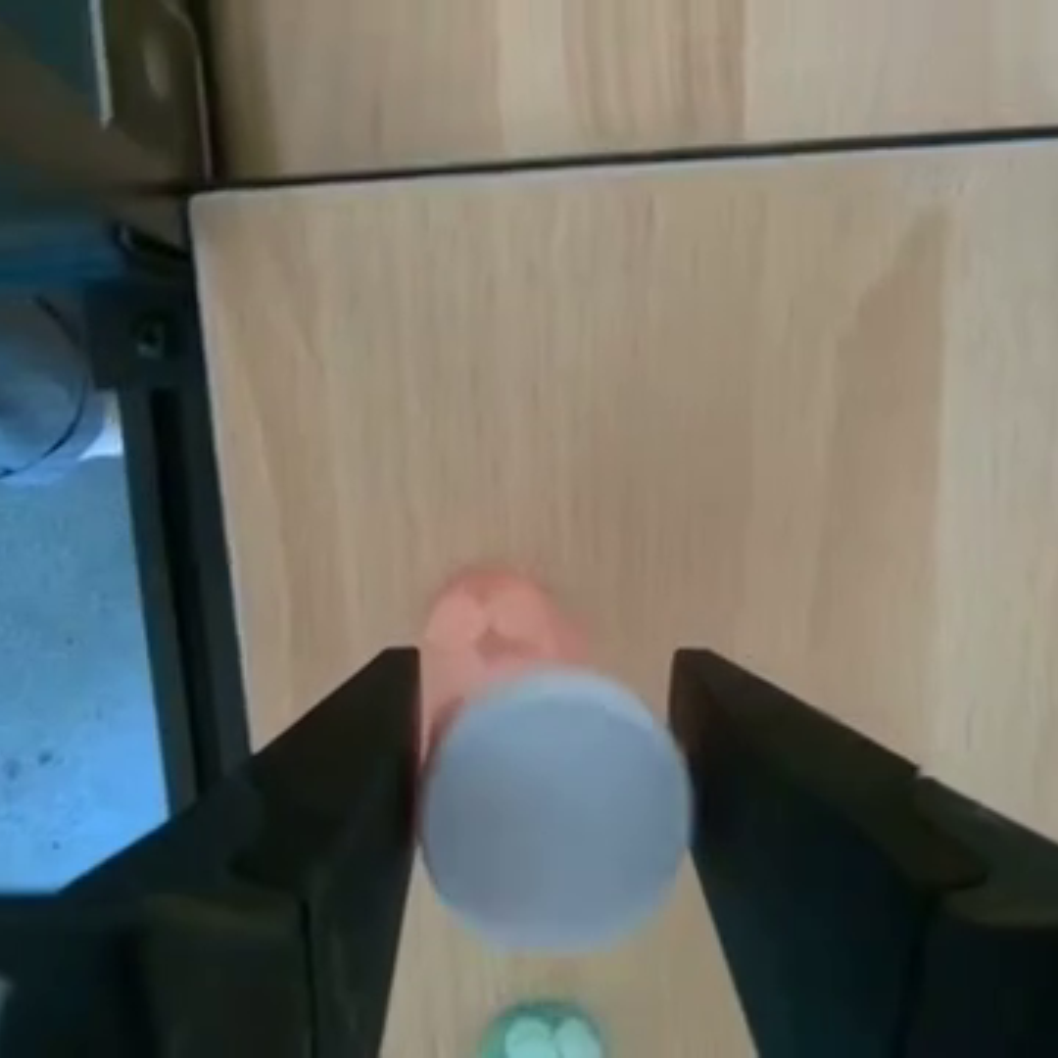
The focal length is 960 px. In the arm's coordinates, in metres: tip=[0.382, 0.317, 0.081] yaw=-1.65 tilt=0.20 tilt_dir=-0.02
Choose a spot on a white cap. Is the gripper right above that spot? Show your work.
White cap: pixel (559, 792)
Going straight down, the gripper lands at: (557, 688)
Gap right in the image ≈ -0.002 m
Gap up in the image ≈ -0.002 m
Image right, in the arm's axes = (cos(yaw), sin(yaw)) = (cos(-1.65), sin(-1.65)) = (-0.079, -0.997)
Image up, in the arm's axes = (-sin(yaw), cos(yaw)) = (0.997, -0.079)
Move = gap right · image right + gap up · image up = -0.002 · (-0.079, -0.997) + (-0.002) · (0.997, -0.079) = (-0.002, 0.002) m
Goal = tip + move = (0.382, 0.317) + (-0.002, 0.002) = (0.380, 0.319) m
Distance to move = √((-0.002)² + 0.002²) = 0.003 m
Lined up (within 0.02 m)? 0.003 < 0.02, so yes
